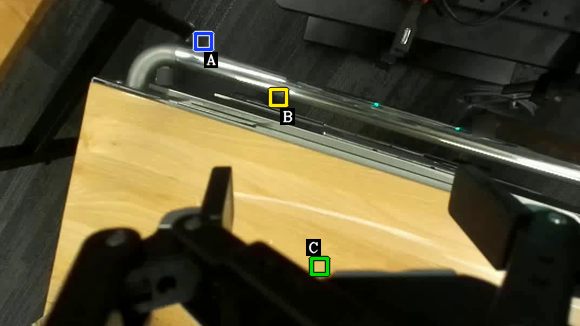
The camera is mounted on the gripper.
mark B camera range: 510 mm
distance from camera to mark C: 438 mm
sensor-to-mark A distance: 1285 mm
